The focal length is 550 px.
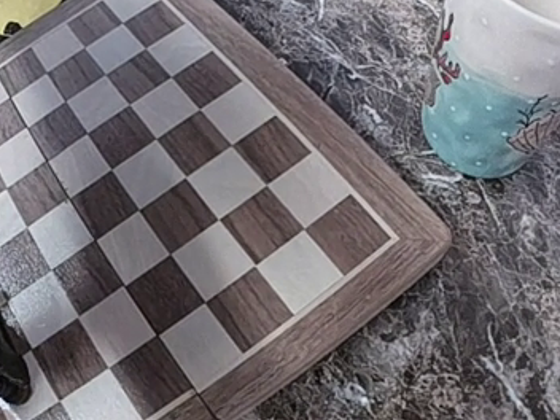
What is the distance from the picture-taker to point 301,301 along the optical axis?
0.254 metres

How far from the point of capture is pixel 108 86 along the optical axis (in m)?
0.309

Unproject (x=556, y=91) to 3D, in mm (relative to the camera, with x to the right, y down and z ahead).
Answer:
(124, -50, 219)

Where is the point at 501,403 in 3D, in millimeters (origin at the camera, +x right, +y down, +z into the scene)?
(116, 100, 257)

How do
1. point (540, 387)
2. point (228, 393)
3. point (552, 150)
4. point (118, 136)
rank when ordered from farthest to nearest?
1. point (552, 150)
2. point (118, 136)
3. point (540, 387)
4. point (228, 393)

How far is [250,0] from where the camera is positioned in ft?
1.229

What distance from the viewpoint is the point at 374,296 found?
9.93 inches

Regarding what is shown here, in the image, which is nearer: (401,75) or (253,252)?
(253,252)

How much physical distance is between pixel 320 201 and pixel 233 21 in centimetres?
13.2

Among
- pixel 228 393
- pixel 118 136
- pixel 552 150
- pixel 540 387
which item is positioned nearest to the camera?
pixel 228 393

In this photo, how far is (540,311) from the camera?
27.7 cm

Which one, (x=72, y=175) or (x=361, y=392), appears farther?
(x=72, y=175)

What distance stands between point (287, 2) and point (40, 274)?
0.822 feet

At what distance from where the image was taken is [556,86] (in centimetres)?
21.6

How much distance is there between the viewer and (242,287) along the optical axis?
25.8cm

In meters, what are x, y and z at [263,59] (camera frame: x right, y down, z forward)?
(-0.009, -0.087, 0.310)

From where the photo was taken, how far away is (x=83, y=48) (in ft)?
1.063

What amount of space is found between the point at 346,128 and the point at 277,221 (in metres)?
0.064

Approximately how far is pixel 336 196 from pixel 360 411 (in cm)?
10.8

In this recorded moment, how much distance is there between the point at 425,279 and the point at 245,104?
0.450 ft

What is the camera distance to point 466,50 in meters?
0.229

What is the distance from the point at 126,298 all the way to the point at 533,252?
0.223 meters

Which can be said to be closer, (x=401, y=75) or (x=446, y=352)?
(x=446, y=352)
